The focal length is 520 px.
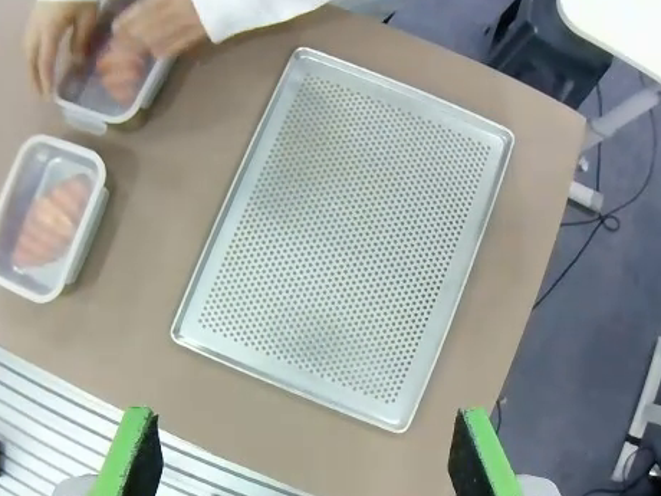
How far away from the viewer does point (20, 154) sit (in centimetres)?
56.5

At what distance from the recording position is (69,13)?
0.533m

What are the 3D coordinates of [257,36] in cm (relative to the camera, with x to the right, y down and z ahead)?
(-9.5, -28.5, 65.8)

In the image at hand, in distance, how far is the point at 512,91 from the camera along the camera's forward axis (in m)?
0.664

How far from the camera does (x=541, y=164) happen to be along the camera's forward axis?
65.2 centimetres

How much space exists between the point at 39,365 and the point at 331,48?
56.8cm

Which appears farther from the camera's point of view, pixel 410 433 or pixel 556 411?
pixel 556 411

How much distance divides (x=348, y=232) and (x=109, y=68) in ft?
1.225

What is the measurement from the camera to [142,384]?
595 mm

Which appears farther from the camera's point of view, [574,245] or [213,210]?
[574,245]

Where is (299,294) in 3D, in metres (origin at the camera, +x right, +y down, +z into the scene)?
(-0.037, 0.054, 0.616)

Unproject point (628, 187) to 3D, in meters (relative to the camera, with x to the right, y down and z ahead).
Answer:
(1.042, -0.219, 1.609)

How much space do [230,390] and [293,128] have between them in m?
0.331

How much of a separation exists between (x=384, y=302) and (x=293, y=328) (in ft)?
0.368

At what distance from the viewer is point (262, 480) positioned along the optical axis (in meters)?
0.715

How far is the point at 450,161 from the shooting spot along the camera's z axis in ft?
2.117

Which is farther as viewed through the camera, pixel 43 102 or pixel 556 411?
pixel 556 411

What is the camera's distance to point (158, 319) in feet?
1.990

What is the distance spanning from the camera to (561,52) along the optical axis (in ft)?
3.931

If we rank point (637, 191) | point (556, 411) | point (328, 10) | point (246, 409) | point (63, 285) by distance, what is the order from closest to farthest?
1. point (63, 285)
2. point (246, 409)
3. point (328, 10)
4. point (556, 411)
5. point (637, 191)

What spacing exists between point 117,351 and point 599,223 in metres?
1.545

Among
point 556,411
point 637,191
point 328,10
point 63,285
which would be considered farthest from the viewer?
point 637,191

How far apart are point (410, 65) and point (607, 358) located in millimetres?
1335
